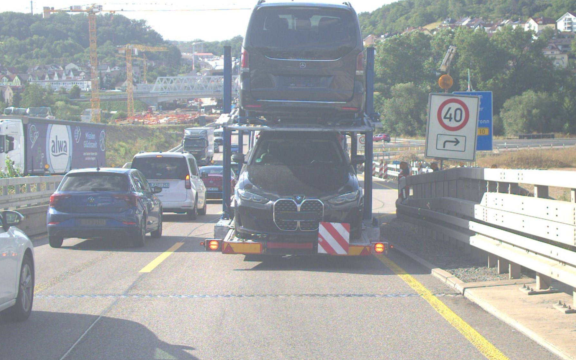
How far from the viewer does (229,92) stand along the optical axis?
1833cm

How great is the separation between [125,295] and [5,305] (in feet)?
10.9

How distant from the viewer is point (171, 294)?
1251 centimetres

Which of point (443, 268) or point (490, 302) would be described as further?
point (443, 268)

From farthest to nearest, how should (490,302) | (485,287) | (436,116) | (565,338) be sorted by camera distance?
(436,116) → (485,287) → (490,302) → (565,338)

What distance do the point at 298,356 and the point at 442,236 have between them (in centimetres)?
1214

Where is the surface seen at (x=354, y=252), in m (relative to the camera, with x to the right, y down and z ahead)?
(0.89, 0.97, 14.76)

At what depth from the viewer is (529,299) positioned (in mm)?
11401

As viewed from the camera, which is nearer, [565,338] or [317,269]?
[565,338]

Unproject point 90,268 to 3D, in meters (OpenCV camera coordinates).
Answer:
(-2.79, 1.24, 15.52)

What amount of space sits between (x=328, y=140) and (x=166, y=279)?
391 cm

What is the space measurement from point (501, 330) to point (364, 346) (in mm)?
1461

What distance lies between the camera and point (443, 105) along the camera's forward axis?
2713 cm

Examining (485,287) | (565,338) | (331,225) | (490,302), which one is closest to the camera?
(565,338)

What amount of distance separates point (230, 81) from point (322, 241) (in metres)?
3.45

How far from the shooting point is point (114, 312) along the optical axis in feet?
35.9

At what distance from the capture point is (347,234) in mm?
14753

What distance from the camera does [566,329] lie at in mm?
9549

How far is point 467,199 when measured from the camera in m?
17.7

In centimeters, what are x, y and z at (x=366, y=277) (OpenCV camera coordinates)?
(102, 126, 1433)

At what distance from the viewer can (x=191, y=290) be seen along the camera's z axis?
13.0m

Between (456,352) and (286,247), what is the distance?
630 cm

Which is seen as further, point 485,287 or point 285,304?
point 485,287
